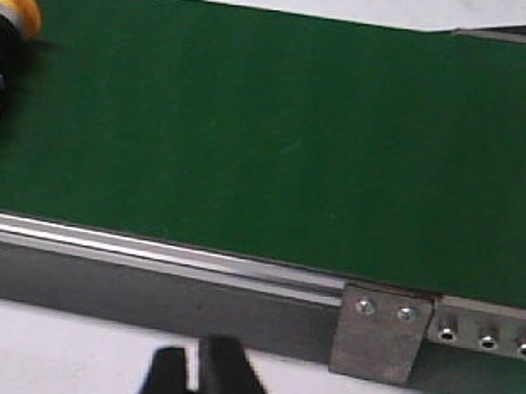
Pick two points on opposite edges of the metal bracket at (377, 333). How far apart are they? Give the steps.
True size ≈ 3.3 cm
Opposite edges: (338, 325), (421, 343)
Size in the image = √((421 − 338)² + (343 − 325)²) = 85 px
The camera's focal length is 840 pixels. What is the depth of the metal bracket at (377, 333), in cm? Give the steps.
Distance from the camera = focal length × true size ÷ size in the image = 840 × 3.3 ÷ 85 = 32.6 cm
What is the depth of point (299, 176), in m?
0.347
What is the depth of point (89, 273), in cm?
35.4
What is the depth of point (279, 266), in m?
0.322
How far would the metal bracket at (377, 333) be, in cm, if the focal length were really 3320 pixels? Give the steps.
Distance from the camera = focal length × true size ÷ size in the image = 3320 × 3.3 ÷ 85 = 128.9 cm
